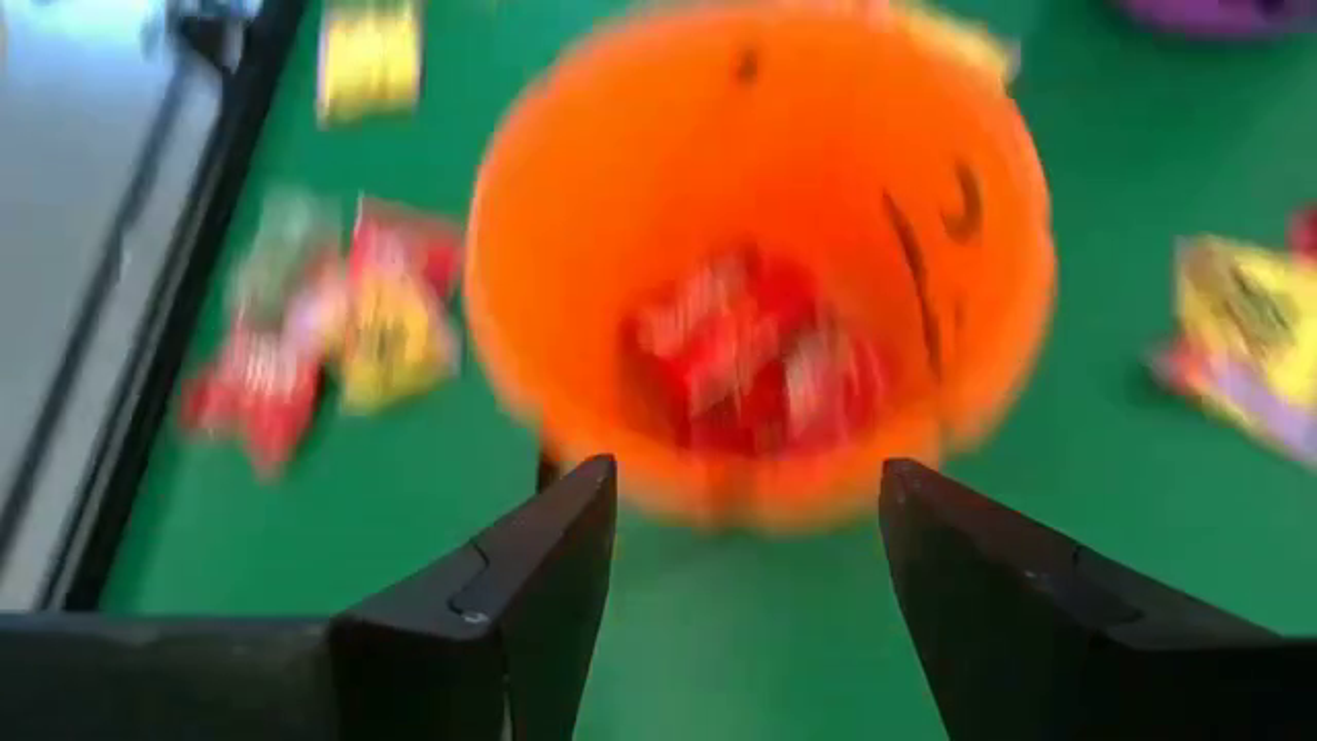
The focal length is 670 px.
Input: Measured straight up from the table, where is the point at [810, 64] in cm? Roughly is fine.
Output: 11
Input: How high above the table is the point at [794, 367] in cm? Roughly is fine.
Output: 2
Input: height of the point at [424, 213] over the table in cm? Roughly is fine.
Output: 0
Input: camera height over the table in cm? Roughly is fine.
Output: 31
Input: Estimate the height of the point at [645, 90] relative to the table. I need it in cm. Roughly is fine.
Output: 11
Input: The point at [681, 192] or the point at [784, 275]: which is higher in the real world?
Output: point at [681, 192]
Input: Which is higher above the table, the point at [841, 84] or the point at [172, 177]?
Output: point at [841, 84]
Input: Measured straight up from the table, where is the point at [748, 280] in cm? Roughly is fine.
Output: 2
